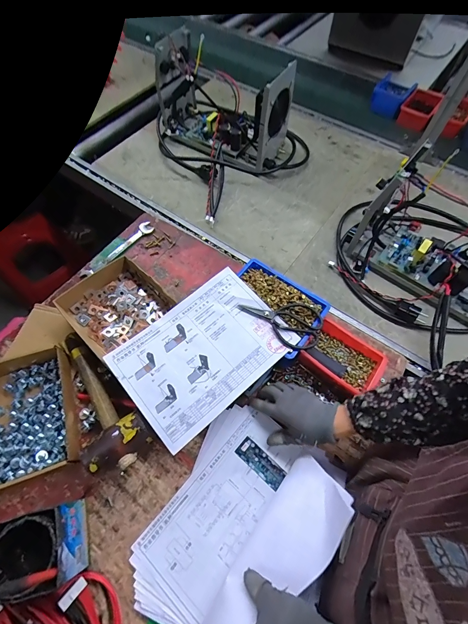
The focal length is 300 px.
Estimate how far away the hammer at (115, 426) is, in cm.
54.6
